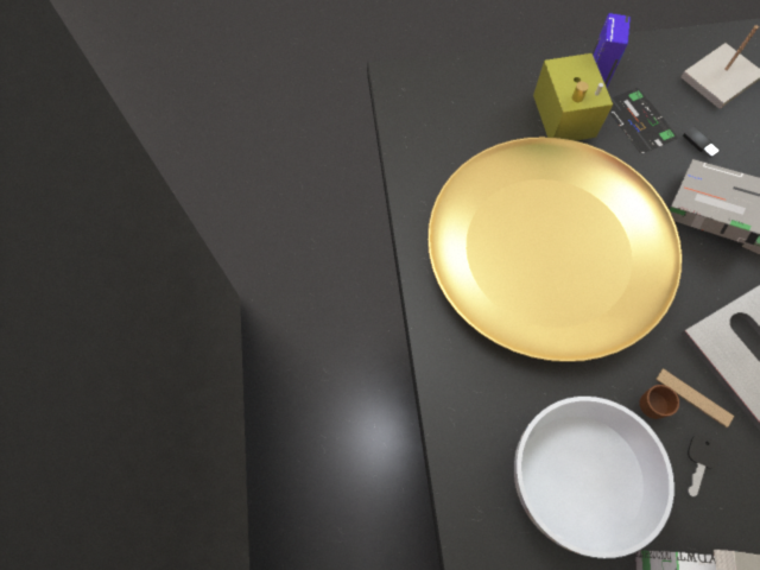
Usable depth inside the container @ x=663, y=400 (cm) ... 2.2
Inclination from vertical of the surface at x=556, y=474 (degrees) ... 90
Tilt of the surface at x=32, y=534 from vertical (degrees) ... 0
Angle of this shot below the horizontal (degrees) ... 67
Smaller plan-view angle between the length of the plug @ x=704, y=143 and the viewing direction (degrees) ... 32
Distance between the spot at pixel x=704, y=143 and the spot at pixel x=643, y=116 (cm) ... 7.7
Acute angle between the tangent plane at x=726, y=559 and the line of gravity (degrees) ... 49
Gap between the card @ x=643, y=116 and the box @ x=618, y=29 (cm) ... 0.9
